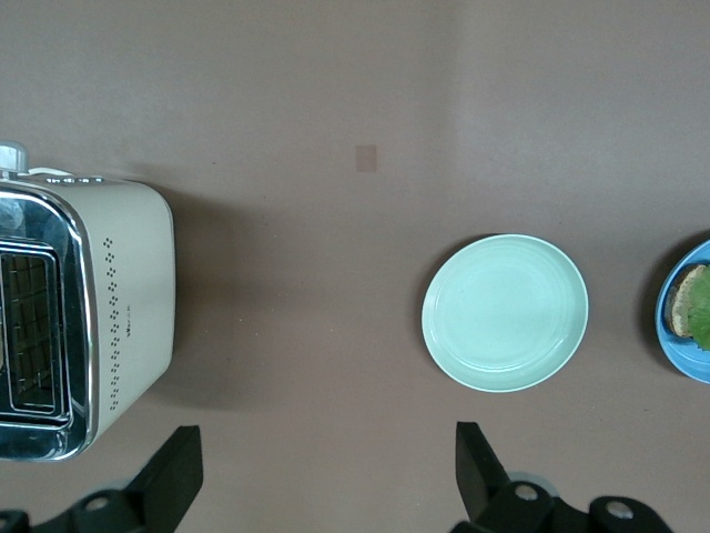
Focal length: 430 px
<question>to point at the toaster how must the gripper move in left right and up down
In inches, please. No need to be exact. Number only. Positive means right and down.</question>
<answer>(-8, -2)</answer>
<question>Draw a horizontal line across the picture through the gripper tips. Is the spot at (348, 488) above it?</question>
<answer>no</answer>
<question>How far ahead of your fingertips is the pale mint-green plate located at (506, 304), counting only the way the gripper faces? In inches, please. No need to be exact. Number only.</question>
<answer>14</answer>
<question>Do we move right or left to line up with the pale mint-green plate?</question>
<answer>right</answer>
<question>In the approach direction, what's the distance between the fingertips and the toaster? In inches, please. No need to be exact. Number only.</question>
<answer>7</answer>
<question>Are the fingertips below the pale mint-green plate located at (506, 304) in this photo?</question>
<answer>yes</answer>
